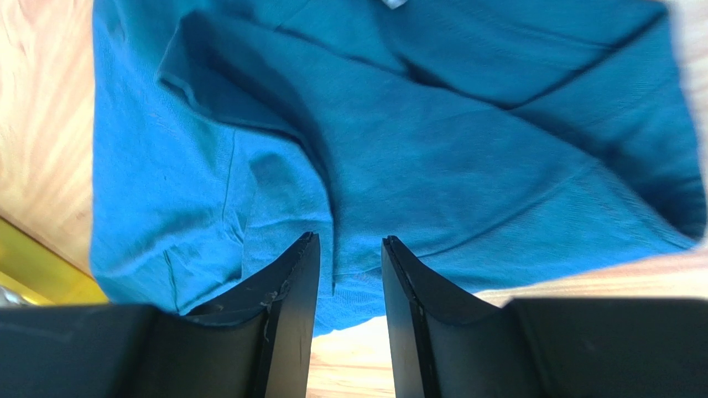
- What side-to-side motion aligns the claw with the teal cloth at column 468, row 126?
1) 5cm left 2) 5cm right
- 2
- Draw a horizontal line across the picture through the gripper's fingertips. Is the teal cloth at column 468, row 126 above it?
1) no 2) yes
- 2
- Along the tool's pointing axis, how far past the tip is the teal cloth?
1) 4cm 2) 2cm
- 1
